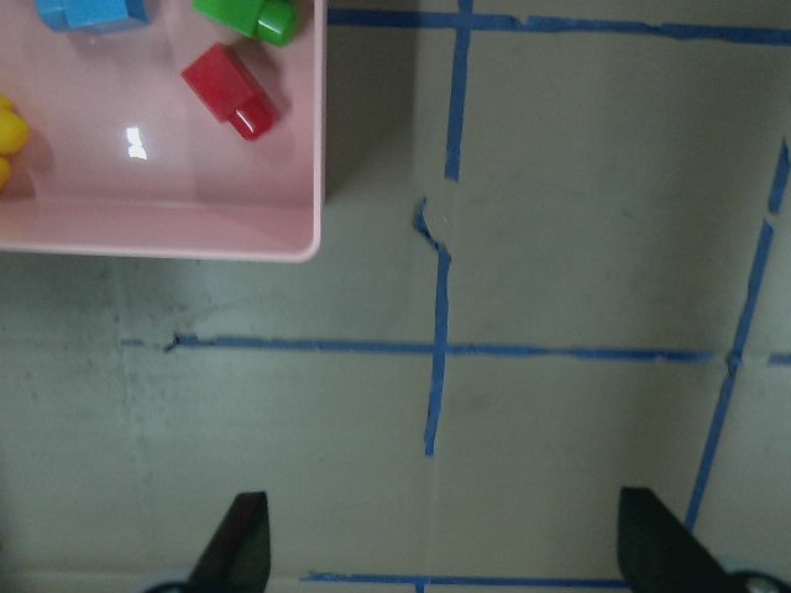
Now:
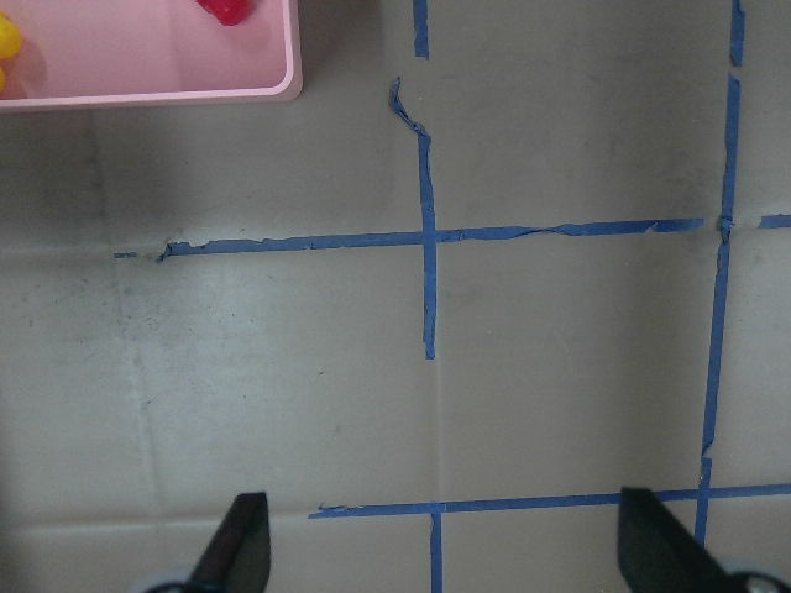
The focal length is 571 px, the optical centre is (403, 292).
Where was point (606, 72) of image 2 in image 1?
[639, 208]
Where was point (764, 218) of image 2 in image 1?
[774, 356]
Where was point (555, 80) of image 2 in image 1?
[586, 212]
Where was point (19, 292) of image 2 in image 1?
[22, 368]
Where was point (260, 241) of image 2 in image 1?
[269, 340]
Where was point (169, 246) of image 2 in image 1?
[177, 338]
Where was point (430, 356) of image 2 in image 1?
[429, 454]
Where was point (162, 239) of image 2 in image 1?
[170, 331]
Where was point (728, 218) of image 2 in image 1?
[738, 353]
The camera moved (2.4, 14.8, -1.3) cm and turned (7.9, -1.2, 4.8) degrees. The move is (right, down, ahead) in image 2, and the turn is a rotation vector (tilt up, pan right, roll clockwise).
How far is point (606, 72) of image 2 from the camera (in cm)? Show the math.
Same point in image 1: (639, 208)
Lens distortion: small
Without the rotation = (639, 208) rotated by (-7.9, 1.2, -4.8) degrees = (645, 267)
Disparity in y = 267 − 72 = 195 px
Pixels from centre = 267 − 292 = -25 px
Depth = (focal length × move down − pixels from centre × move ahead) ÷ disparity = (571 × 14.8 − (-25) × (-1.3)) ÷ 195 = (8450.8 − 32.5) ÷ 195 = 8418.3 ÷ 195 = 43.2 cm
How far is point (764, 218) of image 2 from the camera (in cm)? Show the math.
Same point in image 1: (774, 356)
Lens distortion: small
Without the rotation = (774, 356) rotated by (-7.9, 1.2, -4.8) degrees = (807, 406)
Disparity in y = 406 − 218 = 188 px
Pixels from centre = 406 − 292 = 114 px
Depth = (focal length × move down − pixels from centre × move ahead) ÷ disparity = (571 × 14.8 − 114 × (-1.3)) ÷ 188 = (8450.8 − (-148.2)) ÷ 188 = 8599 ÷ 188 = 45.7 cm
